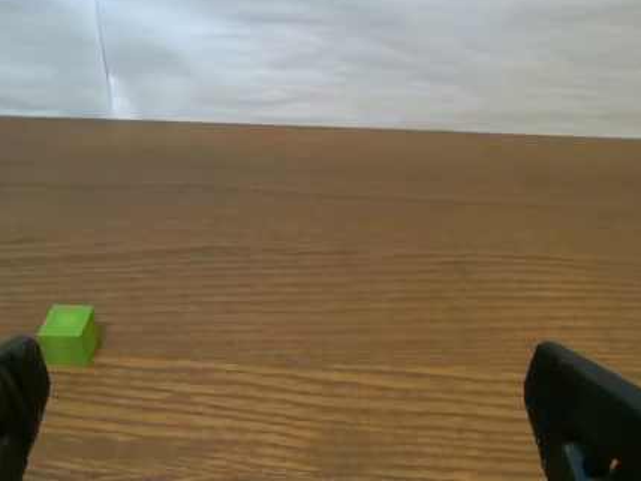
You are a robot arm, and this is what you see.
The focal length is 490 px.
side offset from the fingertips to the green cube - Left: 13.4 cm.
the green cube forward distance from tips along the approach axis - 15.2 cm.
